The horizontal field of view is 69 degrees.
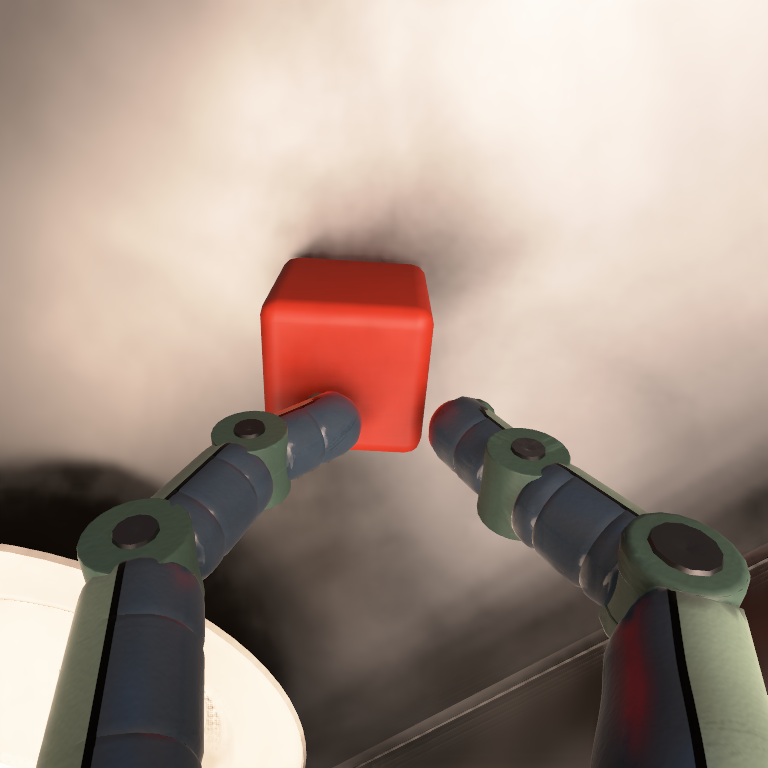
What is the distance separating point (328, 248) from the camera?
4.31 inches

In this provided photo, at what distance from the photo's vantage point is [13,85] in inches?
3.79

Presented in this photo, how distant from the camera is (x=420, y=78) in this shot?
3.75 inches

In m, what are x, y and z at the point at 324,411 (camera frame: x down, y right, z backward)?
(0.004, -0.009, -0.085)

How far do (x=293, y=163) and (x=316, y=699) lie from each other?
0.536ft

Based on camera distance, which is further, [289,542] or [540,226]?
[289,542]

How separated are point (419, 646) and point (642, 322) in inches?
4.48

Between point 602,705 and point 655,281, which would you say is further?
point 655,281

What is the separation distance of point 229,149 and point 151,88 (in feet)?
0.051

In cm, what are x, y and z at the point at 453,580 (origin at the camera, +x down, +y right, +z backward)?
(5.4, 1.9, -15.4)

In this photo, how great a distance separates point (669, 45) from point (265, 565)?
0.476 feet

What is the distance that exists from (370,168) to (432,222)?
1.5 cm

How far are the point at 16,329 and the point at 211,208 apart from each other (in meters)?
0.052

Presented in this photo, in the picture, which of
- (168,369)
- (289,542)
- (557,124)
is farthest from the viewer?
(289,542)

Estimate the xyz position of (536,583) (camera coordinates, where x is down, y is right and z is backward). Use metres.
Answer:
(0.055, 0.042, -0.154)

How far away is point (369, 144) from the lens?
10.0 cm

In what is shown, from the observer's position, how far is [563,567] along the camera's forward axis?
0.067m

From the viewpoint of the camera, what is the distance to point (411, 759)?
183 millimetres

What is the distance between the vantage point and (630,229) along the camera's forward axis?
0.107 meters

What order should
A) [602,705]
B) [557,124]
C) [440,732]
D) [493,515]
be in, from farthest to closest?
[440,732] > [557,124] > [493,515] > [602,705]

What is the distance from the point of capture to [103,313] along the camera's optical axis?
117 millimetres

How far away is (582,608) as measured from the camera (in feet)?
0.521

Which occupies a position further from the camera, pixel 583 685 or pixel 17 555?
pixel 583 685
